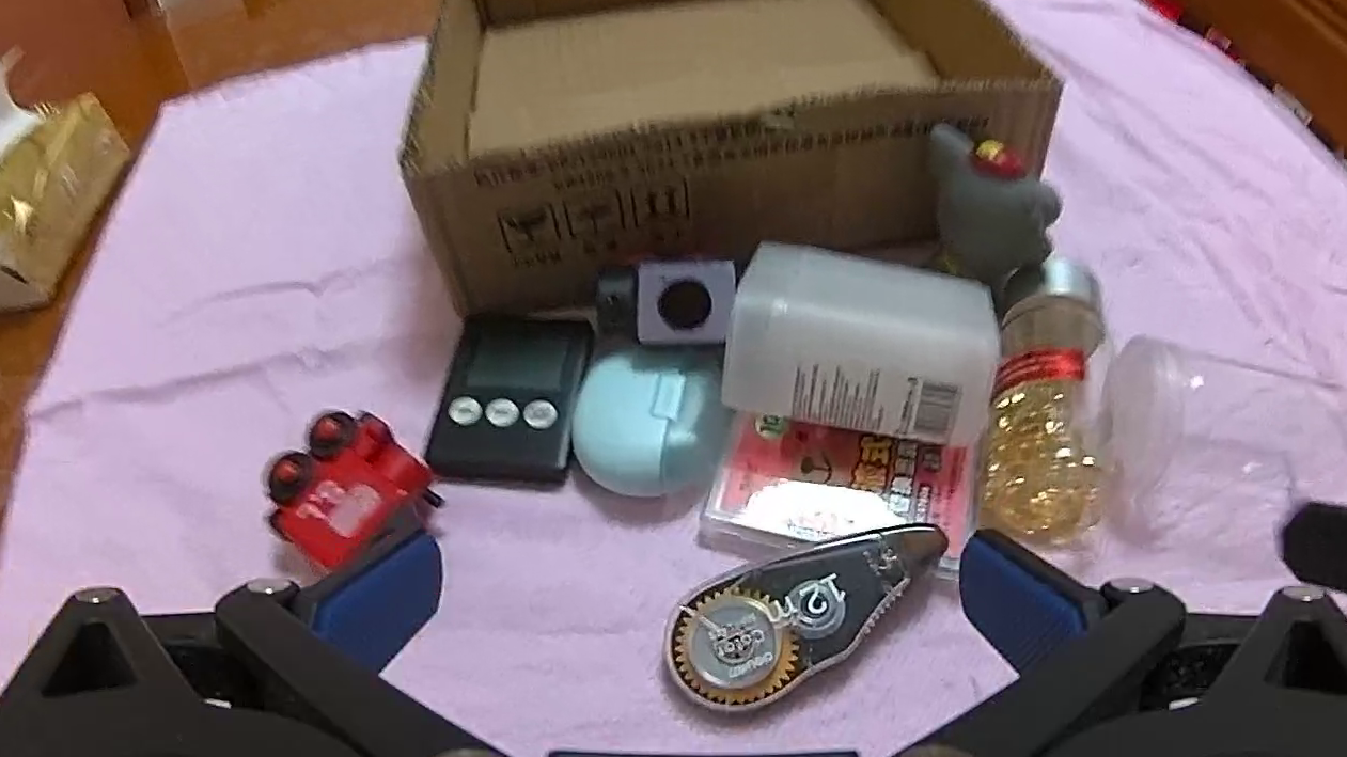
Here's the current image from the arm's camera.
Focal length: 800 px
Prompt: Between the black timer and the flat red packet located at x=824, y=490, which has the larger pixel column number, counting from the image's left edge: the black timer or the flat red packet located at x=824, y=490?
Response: the flat red packet

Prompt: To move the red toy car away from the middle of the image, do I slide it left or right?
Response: left

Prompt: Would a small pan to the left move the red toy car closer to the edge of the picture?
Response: no

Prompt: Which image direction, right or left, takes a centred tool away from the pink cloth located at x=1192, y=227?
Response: left

